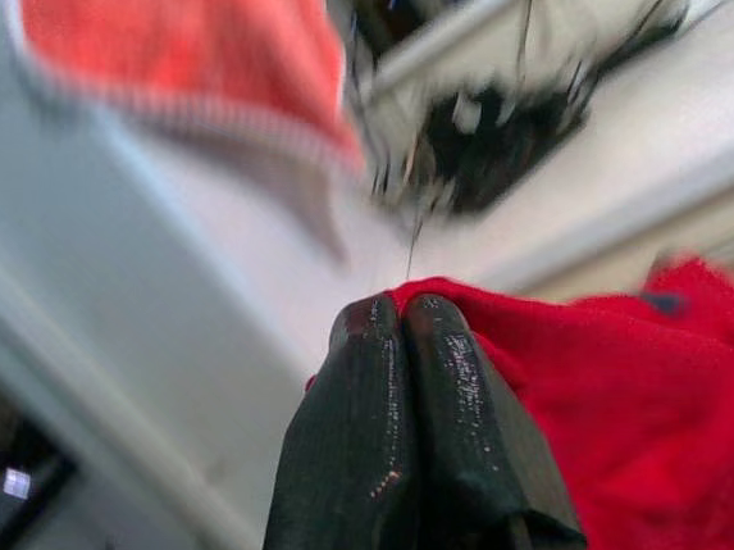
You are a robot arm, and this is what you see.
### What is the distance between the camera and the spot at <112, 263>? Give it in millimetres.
Its depth is about 305 millimetres.

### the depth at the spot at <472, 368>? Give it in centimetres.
Approximately 7.0 centimetres.

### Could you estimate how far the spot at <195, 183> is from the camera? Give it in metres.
0.319 metres from the camera.

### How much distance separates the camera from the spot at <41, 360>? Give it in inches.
Maybe 12.5 inches.

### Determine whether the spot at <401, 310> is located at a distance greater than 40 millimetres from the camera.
Yes.

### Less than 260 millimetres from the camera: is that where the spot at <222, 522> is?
No.

